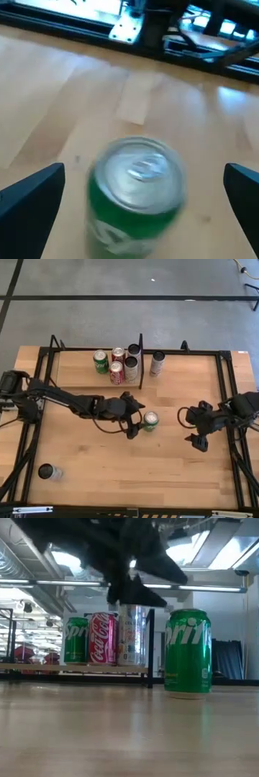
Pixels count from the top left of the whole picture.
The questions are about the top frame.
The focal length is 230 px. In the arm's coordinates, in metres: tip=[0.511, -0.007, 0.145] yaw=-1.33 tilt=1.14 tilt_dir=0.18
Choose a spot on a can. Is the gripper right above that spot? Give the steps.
Can: pixel (136, 190)
Spot straight below the gripper: (130, 207)
Gap right in the image ≈ 0.004 m
Gap up in the image ≈ 0.009 m
Image right, in the arm's axes = (cos(yaw), sin(yaw)) = (cos(-1.33), sin(-1.33)) = (0.238, -0.971)
Image up, in the arm's axes = (-sin(yaw), cos(yaw)) = (0.971, 0.238)
Move = gap right * image right + gap up * image up = 0.004 * (0.238, -0.971) + 0.009 * (0.971, 0.238) = (0.010, -0.002) m
Target = tip + move = (0.511, -0.007) + (0.010, -0.002) = (0.521, -0.009) m
Length of the move = sqrt(0.010^2 + (-0.002)^2) = 0.010 m
Lined up (within 0.02 m)? 0.010 < 0.02, so yes
